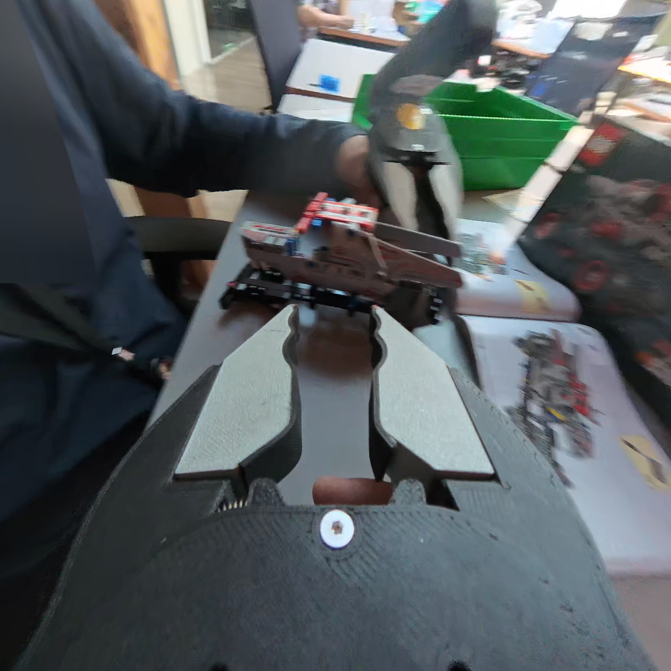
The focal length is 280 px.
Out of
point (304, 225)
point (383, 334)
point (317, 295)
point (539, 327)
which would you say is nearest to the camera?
point (383, 334)

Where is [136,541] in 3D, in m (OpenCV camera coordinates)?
(-0.036, 0.038, 0.051)

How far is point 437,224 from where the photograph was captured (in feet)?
0.912

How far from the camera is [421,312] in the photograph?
225 millimetres

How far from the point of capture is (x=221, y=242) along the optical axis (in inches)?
16.78

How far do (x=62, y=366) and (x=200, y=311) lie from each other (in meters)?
0.098

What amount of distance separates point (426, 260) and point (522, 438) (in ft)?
0.455

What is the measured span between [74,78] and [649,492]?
1.791ft

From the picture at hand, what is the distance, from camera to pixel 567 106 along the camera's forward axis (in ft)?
4.073

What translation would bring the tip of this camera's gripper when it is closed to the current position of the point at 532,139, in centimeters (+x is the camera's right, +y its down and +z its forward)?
(29.4, -27.8, 26.8)

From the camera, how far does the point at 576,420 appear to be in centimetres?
21.6

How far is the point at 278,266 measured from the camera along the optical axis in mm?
212

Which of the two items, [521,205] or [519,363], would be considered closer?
[519,363]

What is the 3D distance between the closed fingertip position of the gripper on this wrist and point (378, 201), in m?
0.163

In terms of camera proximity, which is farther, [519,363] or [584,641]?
[519,363]

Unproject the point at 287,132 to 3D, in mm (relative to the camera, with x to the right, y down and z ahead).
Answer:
(-56, -240, 333)

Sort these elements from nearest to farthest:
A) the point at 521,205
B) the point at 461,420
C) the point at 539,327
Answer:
the point at 461,420
the point at 539,327
the point at 521,205

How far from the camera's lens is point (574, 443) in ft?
0.670

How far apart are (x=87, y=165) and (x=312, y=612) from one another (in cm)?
33.2

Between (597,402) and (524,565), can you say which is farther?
(597,402)

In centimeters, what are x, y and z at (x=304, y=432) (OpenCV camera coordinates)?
(-2.0, 6.4, 18.7)

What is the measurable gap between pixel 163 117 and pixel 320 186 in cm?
18.3

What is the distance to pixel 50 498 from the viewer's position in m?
0.194

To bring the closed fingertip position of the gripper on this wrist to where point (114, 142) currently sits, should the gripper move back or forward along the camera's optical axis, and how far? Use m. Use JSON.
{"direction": "forward", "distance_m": 0.140}

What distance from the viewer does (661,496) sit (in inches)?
7.40

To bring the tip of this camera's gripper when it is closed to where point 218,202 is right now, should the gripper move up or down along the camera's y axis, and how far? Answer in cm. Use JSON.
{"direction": "up", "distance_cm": 79.3}

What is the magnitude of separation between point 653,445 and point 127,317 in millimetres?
438
